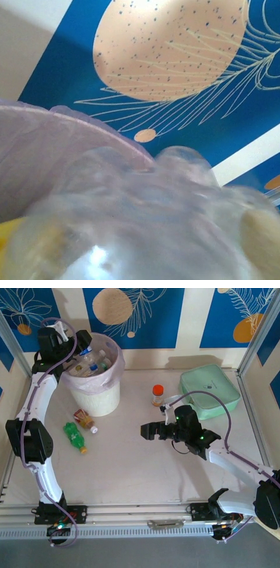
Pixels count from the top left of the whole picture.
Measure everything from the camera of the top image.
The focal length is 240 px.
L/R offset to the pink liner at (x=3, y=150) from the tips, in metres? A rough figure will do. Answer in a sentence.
The off-center distance of the pink liner at (x=3, y=150) from the gripper centerline is 0.10 metres to the left.
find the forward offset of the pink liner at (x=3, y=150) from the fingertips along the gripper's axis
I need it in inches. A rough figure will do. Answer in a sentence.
Measured along the approach axis, the fingertips are short of the pink liner at (x=3, y=150) by 3 inches.
